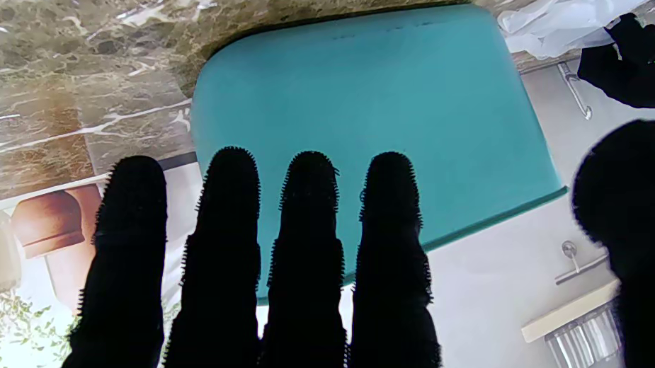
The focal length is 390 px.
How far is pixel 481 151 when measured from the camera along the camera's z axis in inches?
9.88

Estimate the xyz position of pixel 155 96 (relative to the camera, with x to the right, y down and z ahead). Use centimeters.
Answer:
(-11.8, -6.0, 25.8)

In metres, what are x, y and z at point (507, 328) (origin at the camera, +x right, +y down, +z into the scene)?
(0.300, 0.243, 0.670)

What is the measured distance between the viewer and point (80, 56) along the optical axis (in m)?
0.179

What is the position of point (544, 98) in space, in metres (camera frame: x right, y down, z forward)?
(0.421, -0.166, 0.788)

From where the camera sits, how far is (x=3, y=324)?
42.2cm

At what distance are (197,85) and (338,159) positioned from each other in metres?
0.099

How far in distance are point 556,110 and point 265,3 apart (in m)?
0.768

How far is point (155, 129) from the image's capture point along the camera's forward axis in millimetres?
334

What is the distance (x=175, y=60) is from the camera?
219mm

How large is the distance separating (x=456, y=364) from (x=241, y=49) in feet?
1.990

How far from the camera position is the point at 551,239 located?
73.4 cm

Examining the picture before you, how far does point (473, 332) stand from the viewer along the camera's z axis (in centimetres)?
64.8

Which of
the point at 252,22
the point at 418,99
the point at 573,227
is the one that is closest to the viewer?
the point at 252,22

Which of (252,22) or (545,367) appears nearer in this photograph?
(252,22)

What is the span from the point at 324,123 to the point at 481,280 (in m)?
0.561

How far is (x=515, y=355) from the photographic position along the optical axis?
2.184ft

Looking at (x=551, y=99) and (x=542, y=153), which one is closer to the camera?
(x=542, y=153)

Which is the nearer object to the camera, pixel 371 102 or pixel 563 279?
pixel 371 102

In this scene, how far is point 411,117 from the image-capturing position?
236mm

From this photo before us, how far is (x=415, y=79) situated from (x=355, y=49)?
1.66 inches

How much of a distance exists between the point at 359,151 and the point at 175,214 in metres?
0.380

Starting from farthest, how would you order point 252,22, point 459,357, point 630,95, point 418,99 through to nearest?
point 459,357
point 630,95
point 418,99
point 252,22
